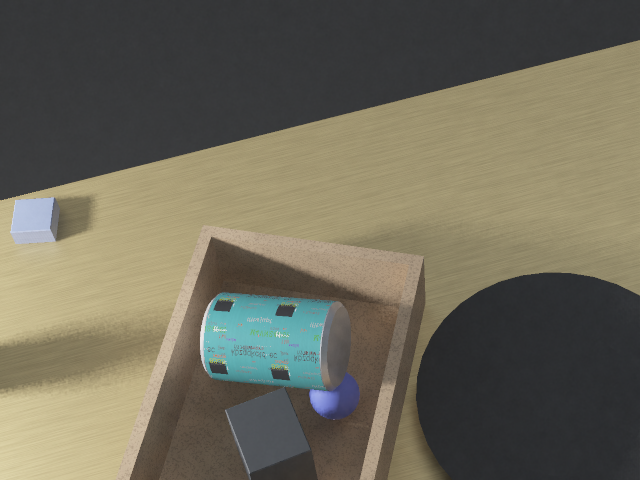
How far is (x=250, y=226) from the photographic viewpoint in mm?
1228

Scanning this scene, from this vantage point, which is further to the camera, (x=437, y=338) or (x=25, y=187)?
(x=25, y=187)

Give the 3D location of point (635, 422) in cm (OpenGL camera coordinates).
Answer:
(26.5, -15.3, -107.1)

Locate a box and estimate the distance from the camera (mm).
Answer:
(271,439), 1010 mm

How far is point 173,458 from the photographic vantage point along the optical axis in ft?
3.578

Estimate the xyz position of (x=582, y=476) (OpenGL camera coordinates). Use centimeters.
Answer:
(21.5, -19.4, -104.7)

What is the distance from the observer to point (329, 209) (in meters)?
1.232

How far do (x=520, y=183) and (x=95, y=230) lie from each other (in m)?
0.414

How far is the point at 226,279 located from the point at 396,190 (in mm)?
189

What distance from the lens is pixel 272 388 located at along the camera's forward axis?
1121 mm

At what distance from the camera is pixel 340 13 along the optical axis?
7.504 ft

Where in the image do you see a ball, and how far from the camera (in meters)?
(337, 399), 1.067 meters

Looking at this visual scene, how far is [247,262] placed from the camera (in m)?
1.155

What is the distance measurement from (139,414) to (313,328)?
0.521ft

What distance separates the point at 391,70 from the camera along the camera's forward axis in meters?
2.198

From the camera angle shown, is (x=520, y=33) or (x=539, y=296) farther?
(x=520, y=33)

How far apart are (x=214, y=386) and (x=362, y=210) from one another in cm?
23.0

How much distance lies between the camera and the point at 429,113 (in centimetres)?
129.0
